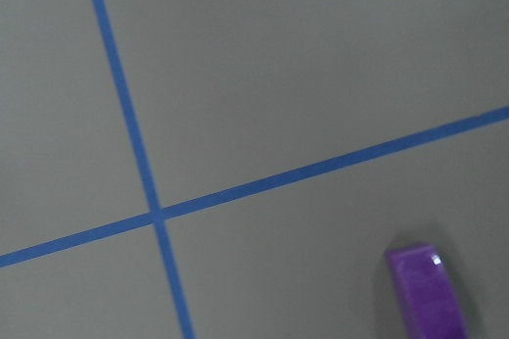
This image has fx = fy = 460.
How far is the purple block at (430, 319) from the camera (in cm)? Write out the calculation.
Physical span ≈ 4.2 cm
Endpoints: (406, 328), (460, 308)
Apparent span = √((460 - 406)² + (328 - 308)²) = 58 px
Distance = focal length · physical span / apparent span = 460 · 4.2 / 58 = 33.3 cm
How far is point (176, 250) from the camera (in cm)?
37.8
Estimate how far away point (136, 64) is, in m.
0.385
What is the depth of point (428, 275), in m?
0.332
